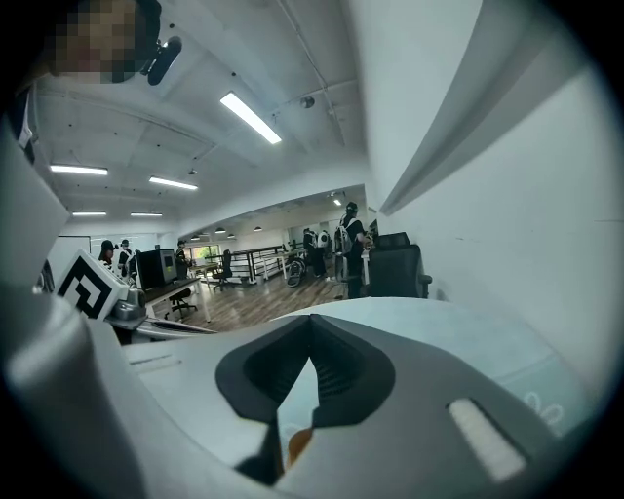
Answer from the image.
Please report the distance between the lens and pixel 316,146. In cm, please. around 310.7 centimetres
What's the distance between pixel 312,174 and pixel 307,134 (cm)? around 93.0 centimetres
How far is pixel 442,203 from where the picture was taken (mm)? around 713 millimetres
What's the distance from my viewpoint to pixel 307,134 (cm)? around 260.0 centimetres
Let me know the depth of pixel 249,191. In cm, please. around 384.0 centimetres
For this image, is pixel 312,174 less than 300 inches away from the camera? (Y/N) Y
